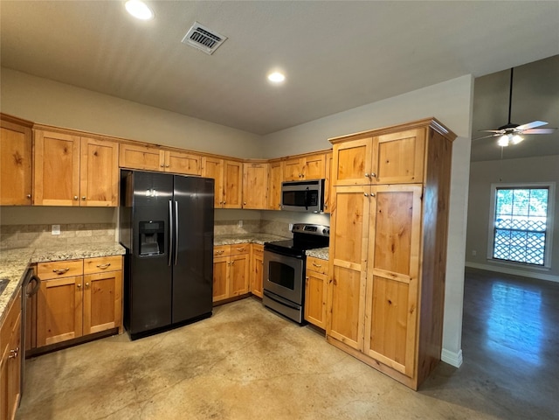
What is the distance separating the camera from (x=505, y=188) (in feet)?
20.9

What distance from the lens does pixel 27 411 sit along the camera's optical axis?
5.77 ft

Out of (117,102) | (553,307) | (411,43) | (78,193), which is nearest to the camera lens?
(411,43)

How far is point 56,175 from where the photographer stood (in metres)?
2.58

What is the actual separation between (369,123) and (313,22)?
67.2 inches

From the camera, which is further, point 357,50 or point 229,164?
point 229,164

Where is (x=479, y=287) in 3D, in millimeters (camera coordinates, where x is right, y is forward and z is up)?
(4084, 5035, -1582)

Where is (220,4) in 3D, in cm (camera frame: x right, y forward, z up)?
(-39, 165, 137)

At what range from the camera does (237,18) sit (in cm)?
177

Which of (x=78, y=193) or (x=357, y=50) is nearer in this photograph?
(x=357, y=50)

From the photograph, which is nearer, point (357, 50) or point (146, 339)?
point (357, 50)

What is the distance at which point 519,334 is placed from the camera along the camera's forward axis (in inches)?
121

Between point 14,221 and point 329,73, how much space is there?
366 cm

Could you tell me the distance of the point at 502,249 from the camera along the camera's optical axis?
641 centimetres

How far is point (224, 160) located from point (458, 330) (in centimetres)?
360

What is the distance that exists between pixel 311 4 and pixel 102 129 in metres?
2.89

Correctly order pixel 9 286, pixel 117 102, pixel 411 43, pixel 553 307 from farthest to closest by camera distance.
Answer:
pixel 553 307, pixel 117 102, pixel 411 43, pixel 9 286

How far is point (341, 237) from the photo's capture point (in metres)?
2.65

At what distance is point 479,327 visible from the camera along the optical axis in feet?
10.6

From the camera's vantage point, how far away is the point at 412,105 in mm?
2795

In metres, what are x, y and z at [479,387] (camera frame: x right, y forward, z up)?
(1.74, 2.14, -1.54)

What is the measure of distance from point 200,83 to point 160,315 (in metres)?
2.69

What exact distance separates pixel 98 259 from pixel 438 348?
3.61m
